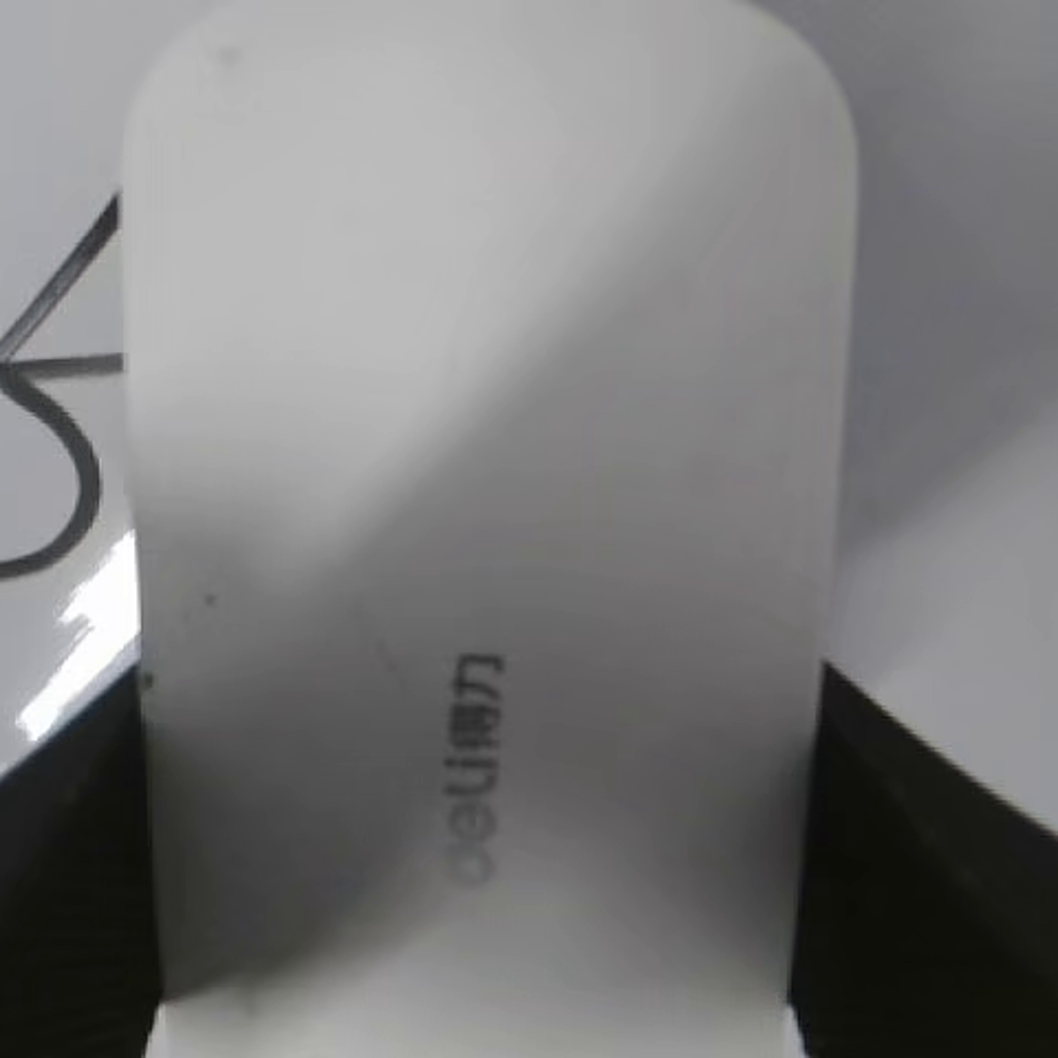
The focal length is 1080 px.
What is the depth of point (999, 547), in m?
0.164
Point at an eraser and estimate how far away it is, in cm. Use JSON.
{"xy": [490, 508], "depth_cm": 9.3}
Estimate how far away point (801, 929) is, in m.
0.102
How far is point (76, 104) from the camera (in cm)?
15.4
